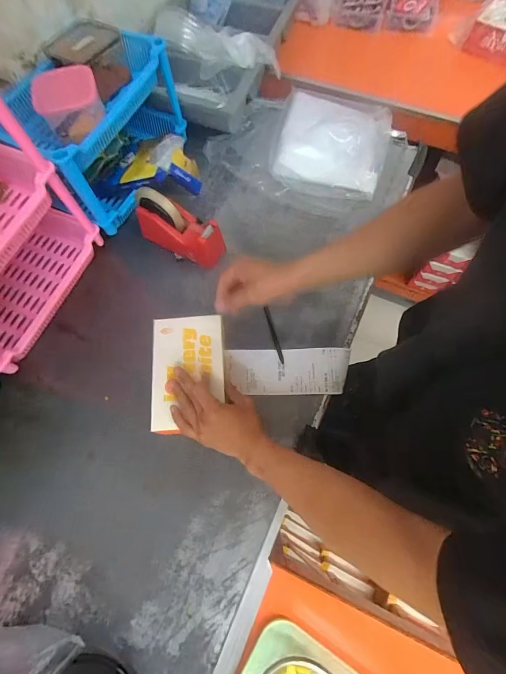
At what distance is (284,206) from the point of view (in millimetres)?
666

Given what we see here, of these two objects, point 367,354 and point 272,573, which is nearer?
point 272,573

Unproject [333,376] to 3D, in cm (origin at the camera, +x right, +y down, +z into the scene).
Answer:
(13.6, 6.7, 54.2)

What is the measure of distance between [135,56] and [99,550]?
2.662 ft

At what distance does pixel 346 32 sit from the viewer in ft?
2.78

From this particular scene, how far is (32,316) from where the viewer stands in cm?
60.0

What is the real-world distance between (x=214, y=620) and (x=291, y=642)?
0.346ft

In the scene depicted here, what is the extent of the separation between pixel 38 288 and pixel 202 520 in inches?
20.24

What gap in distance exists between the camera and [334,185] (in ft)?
2.21

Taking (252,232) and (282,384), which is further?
(252,232)

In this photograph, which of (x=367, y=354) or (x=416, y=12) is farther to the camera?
(x=367, y=354)

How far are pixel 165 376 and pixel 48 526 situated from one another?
0.915 feet

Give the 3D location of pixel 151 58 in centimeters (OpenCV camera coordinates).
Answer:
(-17.7, -48.7, 56.7)

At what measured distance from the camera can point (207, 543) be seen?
1.533 ft

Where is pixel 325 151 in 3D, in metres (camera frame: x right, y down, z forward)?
(0.157, -0.397, 0.693)

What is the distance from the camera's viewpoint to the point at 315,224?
65.0 centimetres

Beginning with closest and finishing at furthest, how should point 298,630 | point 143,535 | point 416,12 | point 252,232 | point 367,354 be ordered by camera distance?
point 298,630
point 143,535
point 252,232
point 416,12
point 367,354

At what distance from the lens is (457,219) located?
1.209 feet

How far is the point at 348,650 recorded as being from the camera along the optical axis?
42.3cm

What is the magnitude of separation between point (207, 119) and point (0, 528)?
835 millimetres

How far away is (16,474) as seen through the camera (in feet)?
1.64

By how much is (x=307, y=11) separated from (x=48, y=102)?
76.4 cm

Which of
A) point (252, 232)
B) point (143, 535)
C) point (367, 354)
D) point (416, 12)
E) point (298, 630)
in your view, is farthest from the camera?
point (367, 354)
